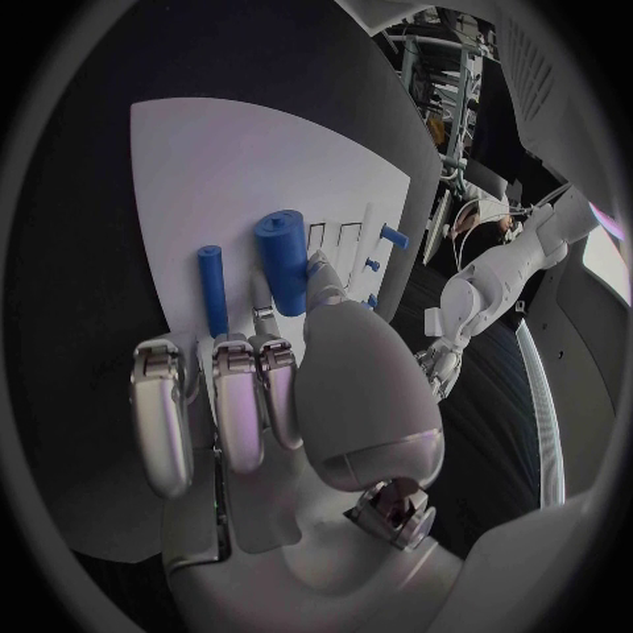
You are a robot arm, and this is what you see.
dist the surface at [209, 149] to the blue cylindrical peg located at [281, 261]? Give it in inches.
=> 2.8 inches
Find the distance between the surface at [178, 211] and the camera. Give it in inches.
=> 2.9 inches
How far does the surface at [215, 268] sit from the surface at [452, 332]? Give it in inches.
=> 14.9 inches
Does the gap between the lens and the surface at [421, 152] exceed 20 inches? Answer yes or no.
=> no
Camera distance of the blue cylindrical peg located at [281, 261]? Give it in inches.
=> 4.4 inches
What distance separates the surface at [359, 121] from the surface at [178, 211]? Give it in inches.
=> 7.0 inches
